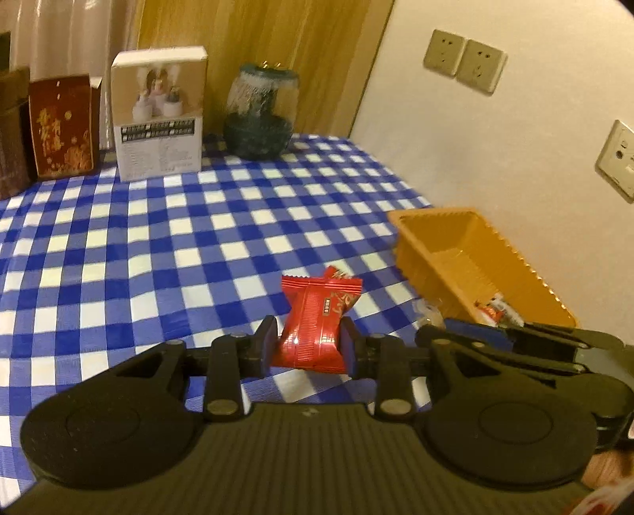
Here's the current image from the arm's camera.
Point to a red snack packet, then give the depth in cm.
(317, 321), 14.7 centimeters
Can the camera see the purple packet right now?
no
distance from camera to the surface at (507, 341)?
15.6 centimeters
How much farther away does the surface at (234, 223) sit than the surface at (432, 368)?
27.7 centimeters
